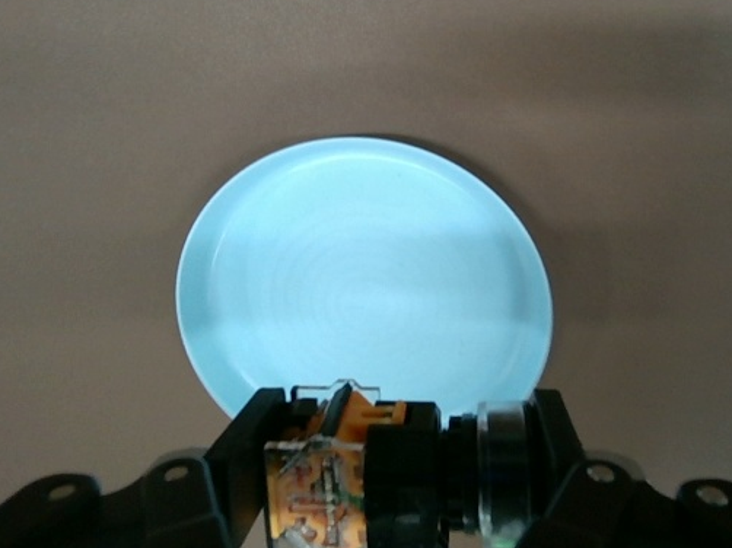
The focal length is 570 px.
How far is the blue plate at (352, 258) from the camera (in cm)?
27.6
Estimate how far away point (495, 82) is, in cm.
25.9
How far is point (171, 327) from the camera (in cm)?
30.7
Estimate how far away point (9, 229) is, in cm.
29.2
